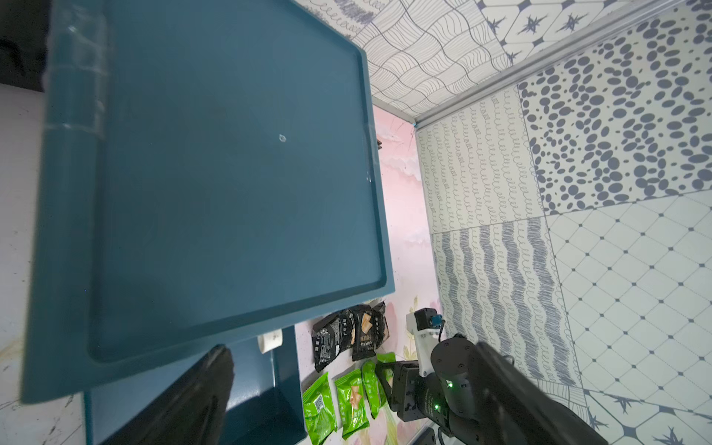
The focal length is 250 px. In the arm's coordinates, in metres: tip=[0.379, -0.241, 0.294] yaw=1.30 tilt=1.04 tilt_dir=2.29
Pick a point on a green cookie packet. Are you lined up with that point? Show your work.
Green cookie packet: at (320, 419)
Going straight down, the gripper lands at: (260, 340)
Gap right in the image ≈ 0.188 m
Gap up in the image ≈ -0.124 m
Image right, in the arm's axes = (cos(yaw), sin(yaw)) = (cos(1.30), sin(1.30)) = (0.267, 0.964)
Image up, in the arm's axes = (-sin(yaw), cos(yaw)) = (-0.964, 0.267)
Move = gap right × image right + gap up × image up = 0.188 × (0.267, 0.964) + (-0.124) × (-0.964, 0.267) = (0.170, 0.148) m
Goal = tip + move = (0.379, -0.241) + (0.170, 0.148) = (0.549, -0.093) m
Length of the move = √(0.170² + 0.148²) = 0.225 m
Lined up (within 0.02 m)? 0.225 ≥ 0.02, so no
